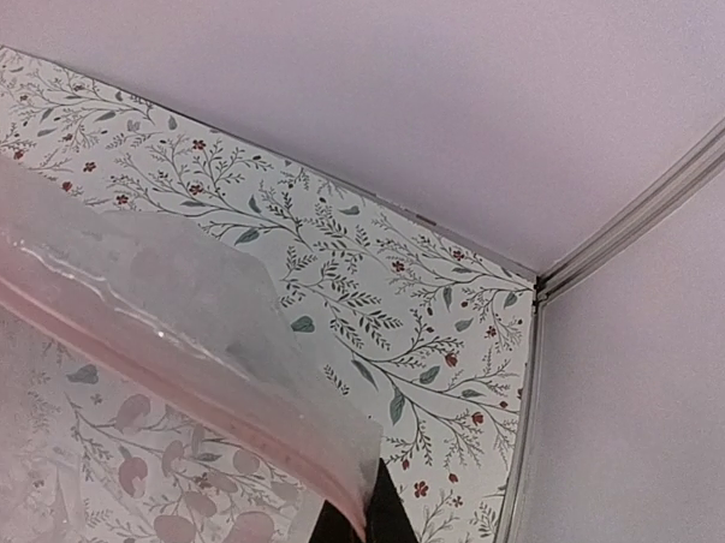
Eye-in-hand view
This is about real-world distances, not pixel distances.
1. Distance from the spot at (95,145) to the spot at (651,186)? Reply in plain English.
~69.0 centimetres
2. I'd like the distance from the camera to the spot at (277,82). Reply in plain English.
The camera is 44.0 centimetres from the spot at (277,82).
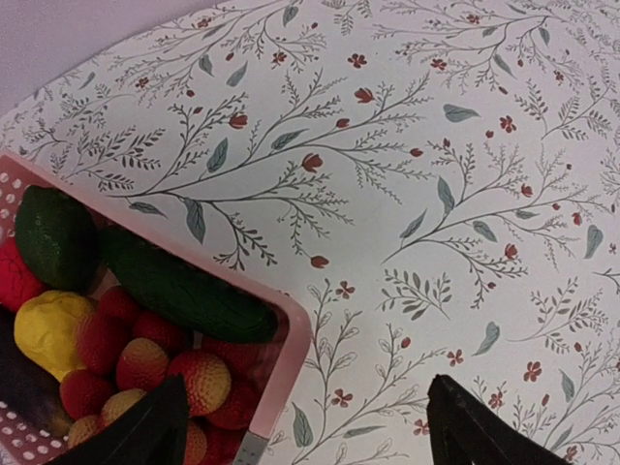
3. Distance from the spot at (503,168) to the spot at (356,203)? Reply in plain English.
~12.5 centimetres
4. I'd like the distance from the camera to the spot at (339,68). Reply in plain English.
The camera is 26.4 centimetres from the spot at (339,68).
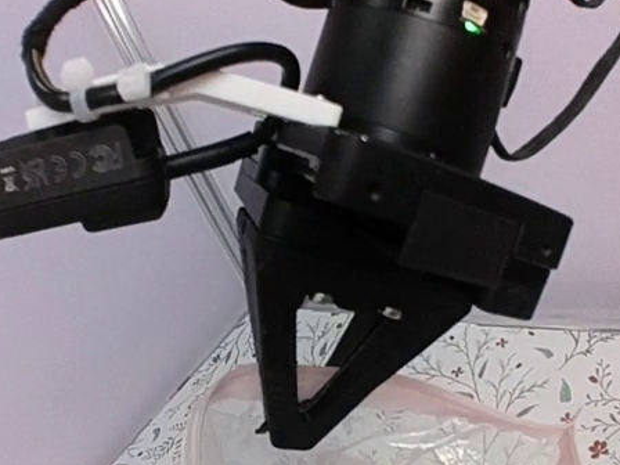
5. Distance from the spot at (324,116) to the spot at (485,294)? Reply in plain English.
~5.6 centimetres
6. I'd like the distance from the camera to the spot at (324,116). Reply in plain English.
The camera is 10.6 centimetres from the spot at (324,116).
